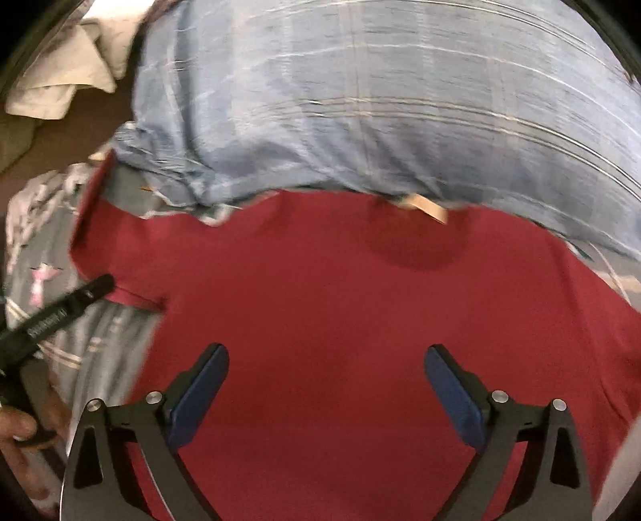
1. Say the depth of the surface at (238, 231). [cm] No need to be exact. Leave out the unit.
22
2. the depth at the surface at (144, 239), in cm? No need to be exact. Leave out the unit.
24
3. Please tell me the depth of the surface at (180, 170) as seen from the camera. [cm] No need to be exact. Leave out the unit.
31
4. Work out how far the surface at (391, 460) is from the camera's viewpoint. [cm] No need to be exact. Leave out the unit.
9
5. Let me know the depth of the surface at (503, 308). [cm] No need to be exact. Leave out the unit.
13
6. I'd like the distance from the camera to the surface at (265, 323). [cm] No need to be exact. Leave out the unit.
16
